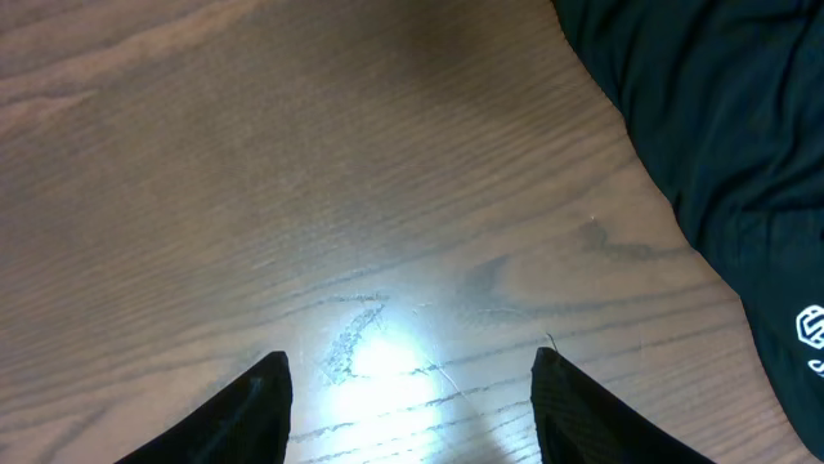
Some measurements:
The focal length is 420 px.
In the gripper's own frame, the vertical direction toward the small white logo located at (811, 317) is down.
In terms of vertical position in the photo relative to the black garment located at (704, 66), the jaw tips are further down.
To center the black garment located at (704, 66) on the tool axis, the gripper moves 15.7 cm right and 5.9 cm up.
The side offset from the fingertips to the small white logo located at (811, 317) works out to 22.1 cm right.
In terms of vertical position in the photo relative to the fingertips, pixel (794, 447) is further down.
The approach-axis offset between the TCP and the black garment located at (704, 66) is 16.6 cm.
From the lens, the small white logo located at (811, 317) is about 22.8 cm away.
